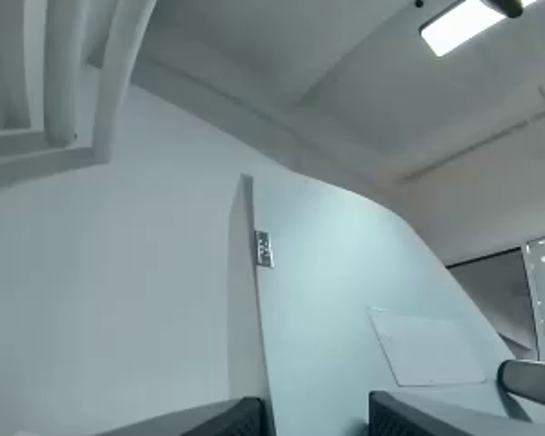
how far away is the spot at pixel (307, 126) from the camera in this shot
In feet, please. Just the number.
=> 7.3
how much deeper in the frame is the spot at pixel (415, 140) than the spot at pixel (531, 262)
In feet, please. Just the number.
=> 3.1
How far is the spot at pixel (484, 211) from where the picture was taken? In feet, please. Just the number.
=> 6.6
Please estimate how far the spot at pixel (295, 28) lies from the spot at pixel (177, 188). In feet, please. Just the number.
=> 4.6
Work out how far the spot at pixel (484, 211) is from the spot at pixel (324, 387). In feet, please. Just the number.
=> 8.7
